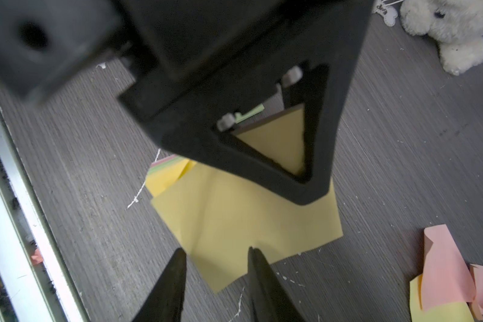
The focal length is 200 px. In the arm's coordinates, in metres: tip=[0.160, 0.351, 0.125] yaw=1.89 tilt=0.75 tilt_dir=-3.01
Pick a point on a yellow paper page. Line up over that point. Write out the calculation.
Yellow paper page: pixel (451, 312)
Going straight down, the gripper lands at: (219, 253)
Error right in the picture ≈ 0.271 m
Error up in the picture ≈ -0.082 m
Picture right, in the arm's axes = (cos(yaw), sin(yaw)) = (cos(1.89), sin(1.89)) = (-0.314, 0.949)
Picture up, in the arm's axes = (-sin(yaw), cos(yaw)) = (-0.949, -0.314)
Move = error right × picture right + error up × picture up = 0.271 × (-0.314, 0.949) + (-0.082) × (-0.949, -0.314) = (-0.007, 0.283) m
Target = tip + move = (0.160, 0.351) + (-0.007, 0.283) = (0.153, 0.634) m
Length of the move = √((-0.007)² + 0.283²) = 0.283 m
Lined up before the move (within 0.02 m)? 0.283 ≥ 0.02, so no
